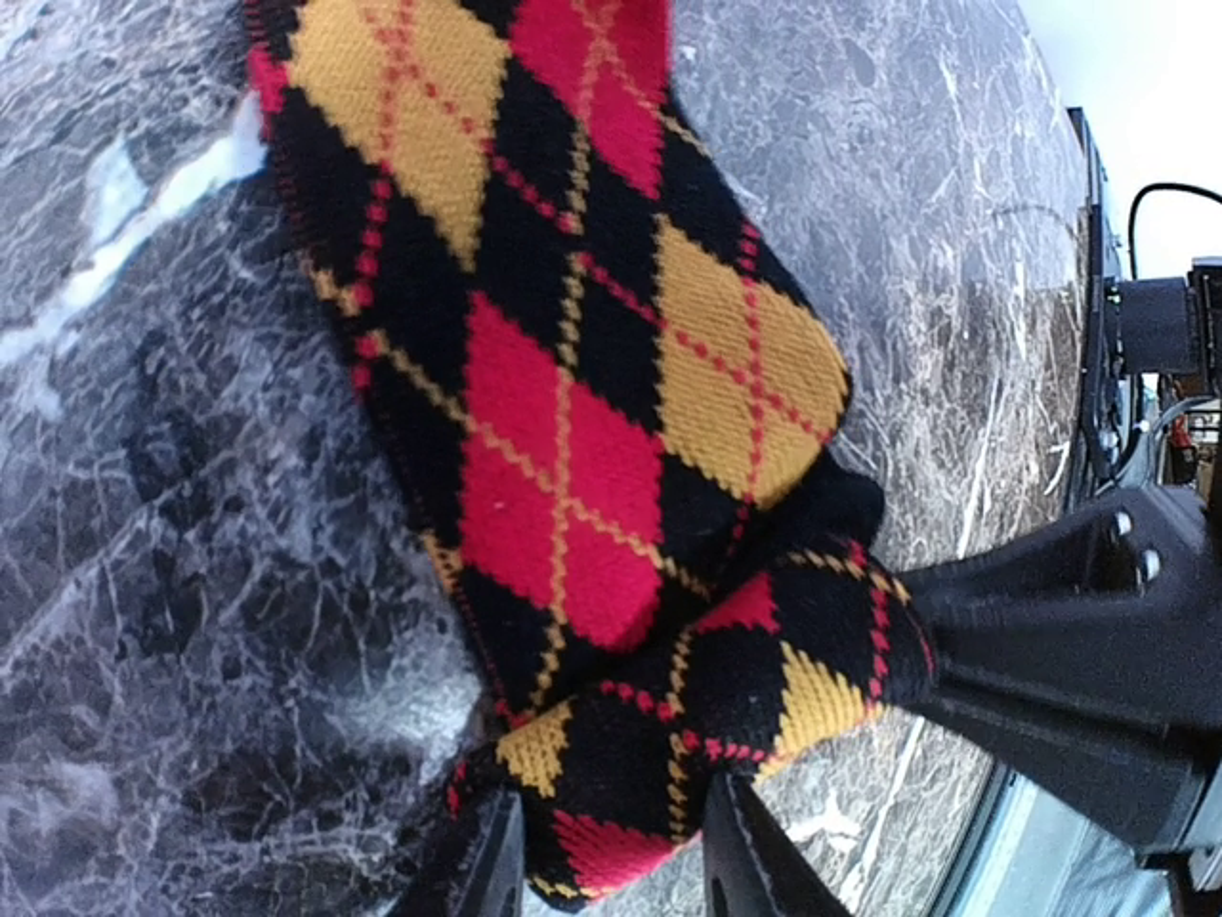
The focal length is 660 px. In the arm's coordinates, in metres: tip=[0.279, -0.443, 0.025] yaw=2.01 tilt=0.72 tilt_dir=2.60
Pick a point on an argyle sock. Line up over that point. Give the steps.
Argyle sock: pixel (600, 381)
Where the gripper would land: (610, 808)
Gap right in the image ≈ 0.006 m
Gap up in the image ≈ 0.066 m
Image right, in the arm's axes = (cos(yaw), sin(yaw)) = (cos(2.01), sin(2.01)) = (-0.425, 0.905)
Image up, in the arm's axes = (-sin(yaw), cos(yaw)) = (-0.905, -0.425)
Move = gap right · image right + gap up · image up = 0.006 · (-0.425, 0.905) + 0.066 · (-0.905, -0.425) = (-0.062, -0.023) m
New position = tip + move = (0.279, -0.443) + (-0.062, -0.023) = (0.217, -0.466) m
Length of the move = √((-0.062)² + (-0.023)²) = 0.066 m
Lined up to begin with (within 0.02 m)? 0.066 ≥ 0.02, so no
